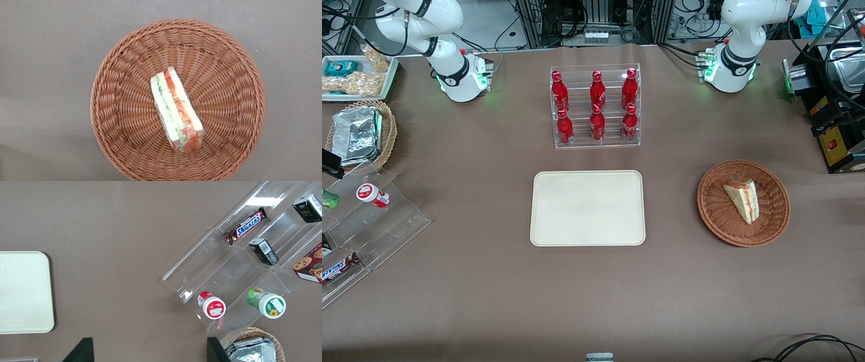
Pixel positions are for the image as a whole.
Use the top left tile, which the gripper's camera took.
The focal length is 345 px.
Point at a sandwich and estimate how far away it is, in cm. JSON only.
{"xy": [175, 108], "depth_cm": 53.5}
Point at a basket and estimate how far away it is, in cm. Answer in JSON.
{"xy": [122, 116], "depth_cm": 62.5}
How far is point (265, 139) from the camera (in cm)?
64.2
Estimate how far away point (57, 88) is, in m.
0.625
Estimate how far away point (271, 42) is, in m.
0.607
